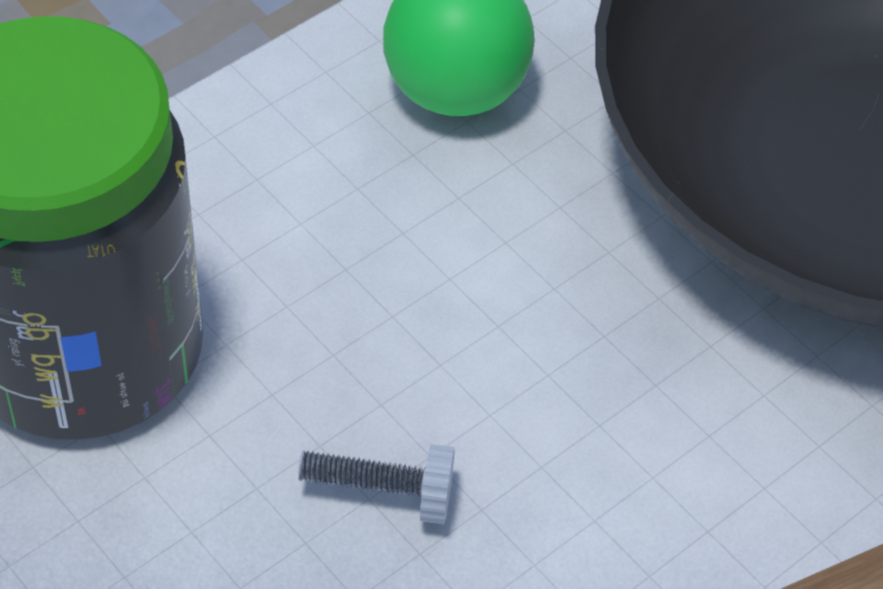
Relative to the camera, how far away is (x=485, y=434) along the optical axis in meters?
0.53

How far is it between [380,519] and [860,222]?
0.16 metres

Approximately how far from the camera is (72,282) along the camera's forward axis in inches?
18.33

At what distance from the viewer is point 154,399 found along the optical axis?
518 millimetres

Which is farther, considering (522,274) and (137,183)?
(522,274)

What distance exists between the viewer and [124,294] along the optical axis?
0.48m

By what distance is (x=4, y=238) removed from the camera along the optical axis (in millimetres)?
460

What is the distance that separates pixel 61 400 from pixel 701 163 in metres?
0.19

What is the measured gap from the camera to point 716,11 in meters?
0.60

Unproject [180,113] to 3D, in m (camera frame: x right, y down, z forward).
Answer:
(-0.075, -0.052, 0.590)

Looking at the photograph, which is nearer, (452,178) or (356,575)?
(356,575)

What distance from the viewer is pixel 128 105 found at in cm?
46.4

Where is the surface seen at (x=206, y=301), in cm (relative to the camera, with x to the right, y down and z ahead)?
(-6.3, 0.2, 55.1)

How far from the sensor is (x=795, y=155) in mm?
583

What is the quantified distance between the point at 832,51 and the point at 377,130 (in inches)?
5.39
